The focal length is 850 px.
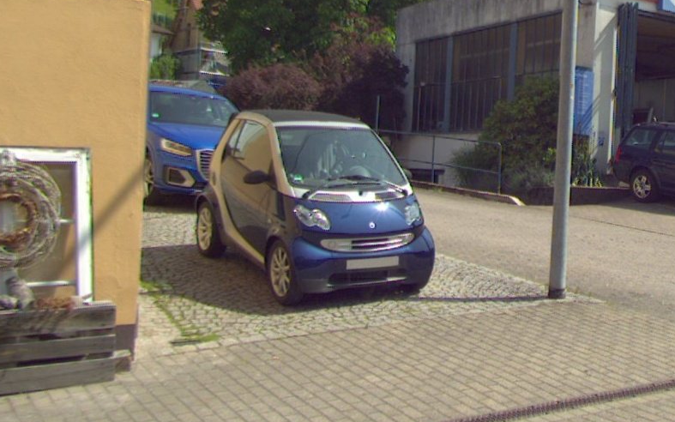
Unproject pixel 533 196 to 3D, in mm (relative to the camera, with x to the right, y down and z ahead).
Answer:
(4246, -281, 18126)

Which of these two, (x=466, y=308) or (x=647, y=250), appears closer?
(x=466, y=308)

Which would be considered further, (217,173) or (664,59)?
(664,59)

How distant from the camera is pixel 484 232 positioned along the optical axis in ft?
37.9

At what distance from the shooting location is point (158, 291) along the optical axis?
7.87 m

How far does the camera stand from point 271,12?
52.3 metres

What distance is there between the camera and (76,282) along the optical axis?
587 cm

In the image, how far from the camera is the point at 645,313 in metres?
7.22

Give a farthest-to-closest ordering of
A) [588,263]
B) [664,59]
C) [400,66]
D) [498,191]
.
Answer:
1. [664,59]
2. [400,66]
3. [498,191]
4. [588,263]

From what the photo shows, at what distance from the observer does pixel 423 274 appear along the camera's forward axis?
7.90 meters

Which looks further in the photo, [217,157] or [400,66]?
[400,66]

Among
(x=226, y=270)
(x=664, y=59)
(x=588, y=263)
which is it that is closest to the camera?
(x=226, y=270)

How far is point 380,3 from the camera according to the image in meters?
53.3

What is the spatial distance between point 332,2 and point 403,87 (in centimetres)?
2647

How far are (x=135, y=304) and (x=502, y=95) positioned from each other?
16455 mm

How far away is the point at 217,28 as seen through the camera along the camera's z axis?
192ft

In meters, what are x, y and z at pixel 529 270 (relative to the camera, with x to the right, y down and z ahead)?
(2.09, 0.64, 9.14)

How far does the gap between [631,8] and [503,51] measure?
4643 mm

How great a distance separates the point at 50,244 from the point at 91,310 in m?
0.51

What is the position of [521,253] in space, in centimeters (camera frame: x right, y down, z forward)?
(223, 50, 1019)

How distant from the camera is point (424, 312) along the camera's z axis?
739 cm

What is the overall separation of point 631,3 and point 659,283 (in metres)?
11.1

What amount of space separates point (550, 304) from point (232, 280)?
294cm
